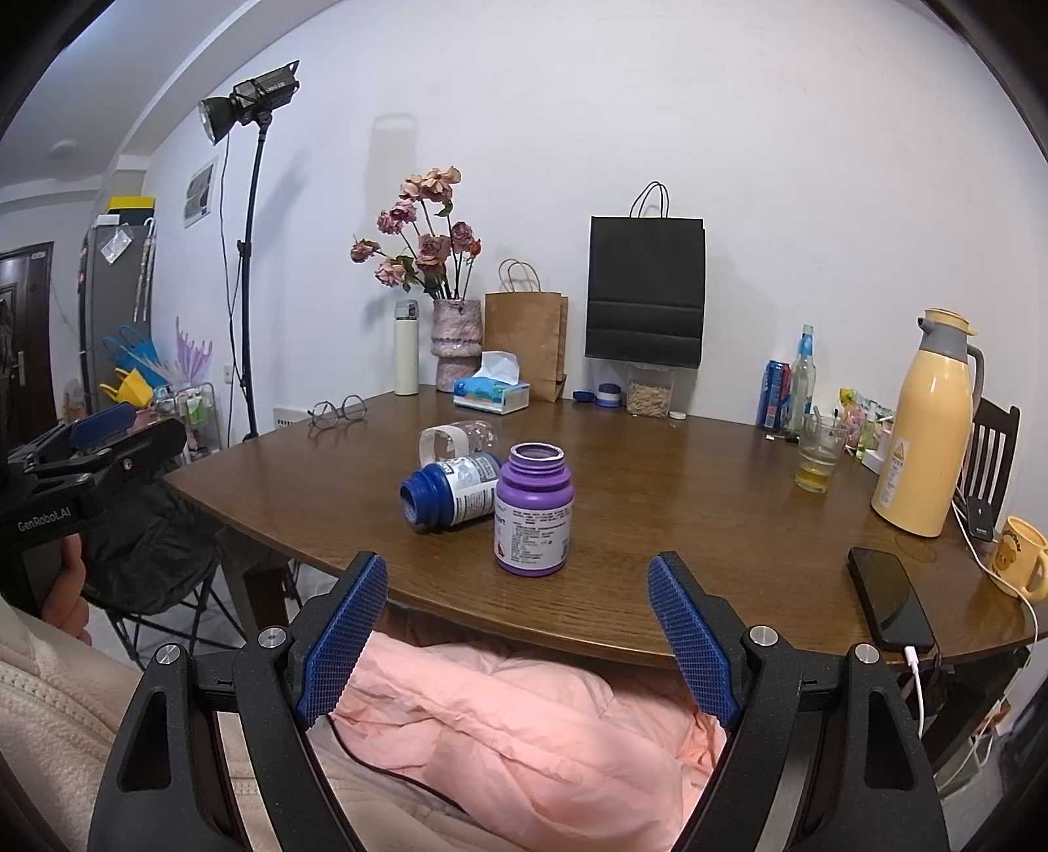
Question: Is the x-value of the purple bottle @ (532, 492) larger than that of the cup in the image?
Answer: no

Question: Someone meant to say 'the left one' of the cup and the blue bottle @ (442, 495), as the camera sees them, but said 'the right one' by mistake. Which did they intend, the cup or the blue bottle @ (442, 495)?
Answer: the blue bottle

Question: For which would a laser rangefinder at the camera measure a longer light flight time: the cup or the flower vase?
Answer: the flower vase

Question: Which would a tape measure from the camera show a smaller reading for, the cup or the flower vase?
Answer: the cup

